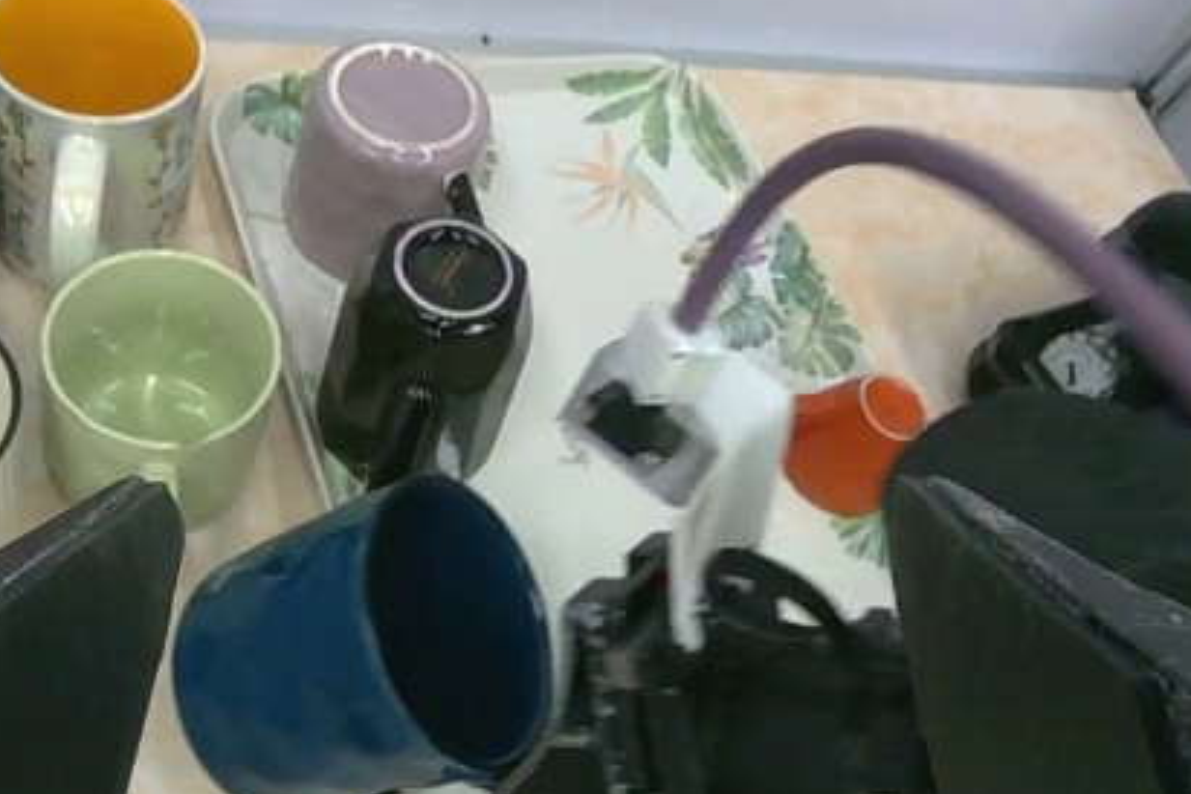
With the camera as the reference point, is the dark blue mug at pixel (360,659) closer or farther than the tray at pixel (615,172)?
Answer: closer
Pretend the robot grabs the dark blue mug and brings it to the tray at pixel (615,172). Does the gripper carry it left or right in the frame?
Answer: right
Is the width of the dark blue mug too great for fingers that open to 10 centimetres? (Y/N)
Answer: N
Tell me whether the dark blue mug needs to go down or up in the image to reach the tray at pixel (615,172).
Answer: up
